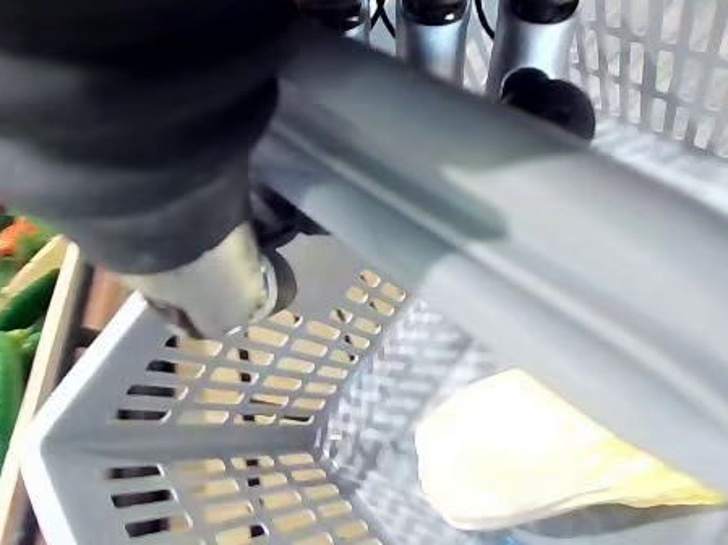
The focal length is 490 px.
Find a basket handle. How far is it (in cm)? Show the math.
Position in the image: (514, 214)
Edge pixels: (536, 375), (643, 177)
Apparent size = √((643 - 536)² + (375 - 177)²) = 225 px
True size ≈ 3.3 cm
Distance from the camera = focal length · true size / apparent size = 490 · 3.3 / 225 = 7.2 cm
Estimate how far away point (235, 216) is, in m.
0.078
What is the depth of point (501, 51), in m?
0.120
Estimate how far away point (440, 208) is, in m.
0.073
